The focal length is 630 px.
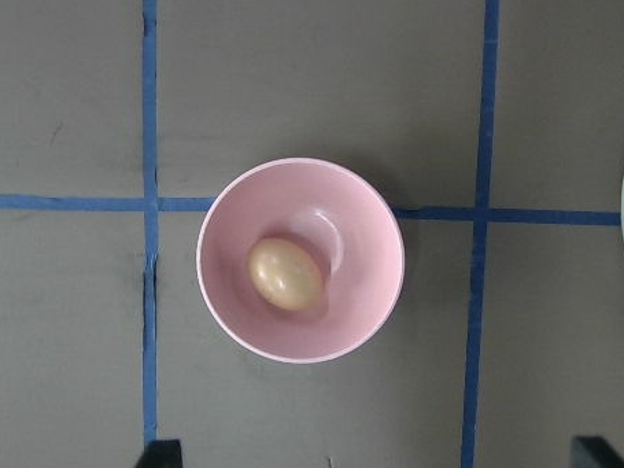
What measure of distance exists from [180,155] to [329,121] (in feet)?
0.368

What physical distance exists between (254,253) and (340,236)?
0.063 m

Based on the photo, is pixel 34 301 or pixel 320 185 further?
pixel 34 301

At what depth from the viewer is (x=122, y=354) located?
1.598 feet

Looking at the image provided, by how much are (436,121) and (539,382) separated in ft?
0.674

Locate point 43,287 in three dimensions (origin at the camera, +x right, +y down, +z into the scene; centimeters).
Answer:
(-20.3, 4.0, 48.5)

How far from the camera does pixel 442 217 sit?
0.456 meters

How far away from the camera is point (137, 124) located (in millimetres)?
464

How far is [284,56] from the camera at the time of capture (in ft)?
1.476

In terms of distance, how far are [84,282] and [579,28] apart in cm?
40.1

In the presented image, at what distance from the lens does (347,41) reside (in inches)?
17.53

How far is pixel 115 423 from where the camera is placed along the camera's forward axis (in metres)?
0.494

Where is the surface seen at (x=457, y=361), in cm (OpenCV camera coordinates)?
(10.7, 9.4, 46.8)

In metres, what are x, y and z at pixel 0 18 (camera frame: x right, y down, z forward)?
(-0.226, -0.156, 0.461)

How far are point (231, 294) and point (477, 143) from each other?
0.204m

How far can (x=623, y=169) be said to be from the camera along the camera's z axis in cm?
44.1

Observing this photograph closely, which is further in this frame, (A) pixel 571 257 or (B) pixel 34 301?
(B) pixel 34 301

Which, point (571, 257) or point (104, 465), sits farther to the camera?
point (104, 465)

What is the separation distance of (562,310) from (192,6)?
344 mm

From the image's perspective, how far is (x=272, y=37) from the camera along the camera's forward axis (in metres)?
0.449

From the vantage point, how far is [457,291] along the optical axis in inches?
18.18
